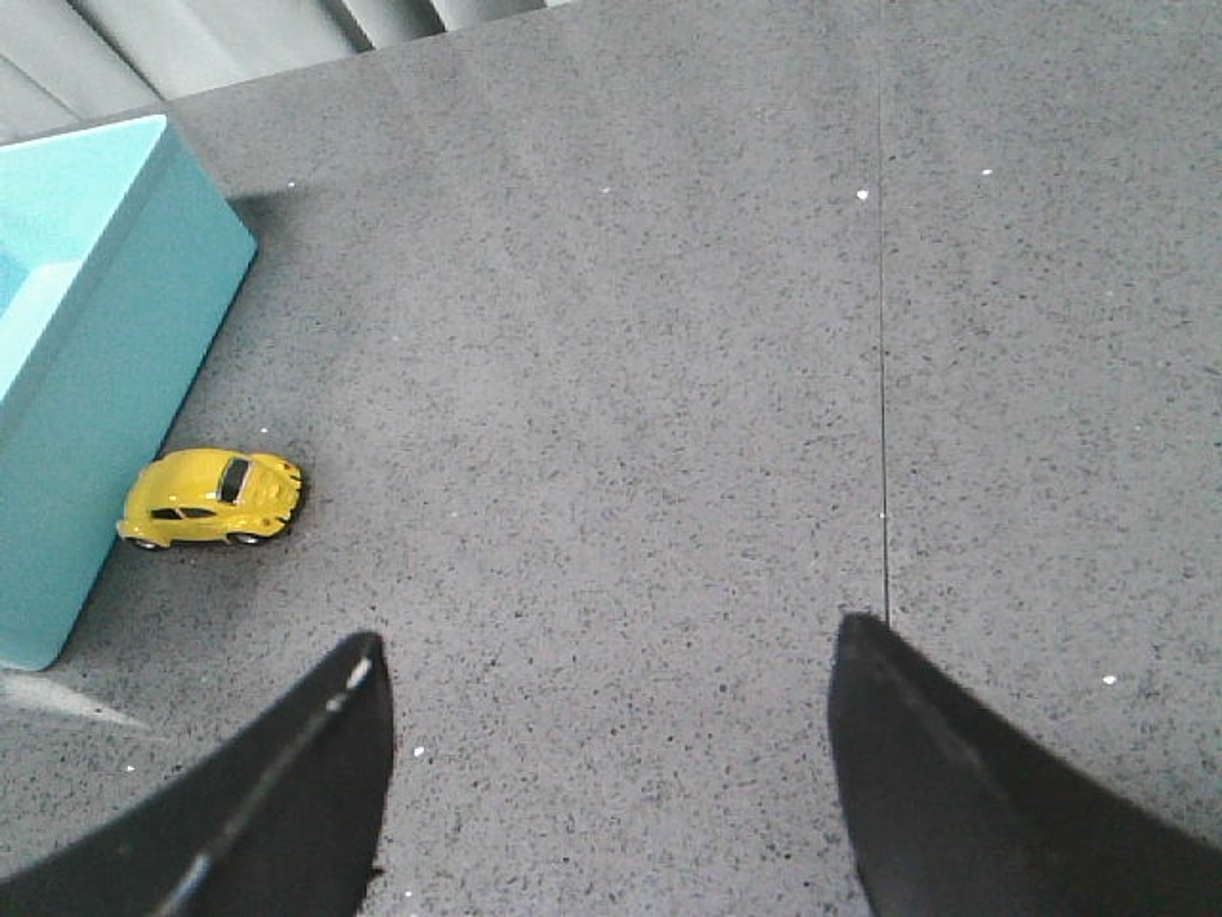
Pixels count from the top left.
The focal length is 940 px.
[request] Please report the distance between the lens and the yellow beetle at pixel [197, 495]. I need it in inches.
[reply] approx. 18.5 inches
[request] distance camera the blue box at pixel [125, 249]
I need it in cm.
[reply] approx. 52.8 centimeters
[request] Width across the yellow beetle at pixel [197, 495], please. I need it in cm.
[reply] approx. 4.6 centimeters
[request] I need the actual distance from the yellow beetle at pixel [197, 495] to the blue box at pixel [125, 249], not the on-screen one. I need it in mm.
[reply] approx. 159 millimeters
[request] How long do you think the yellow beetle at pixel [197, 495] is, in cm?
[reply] approx. 9.3 centimeters
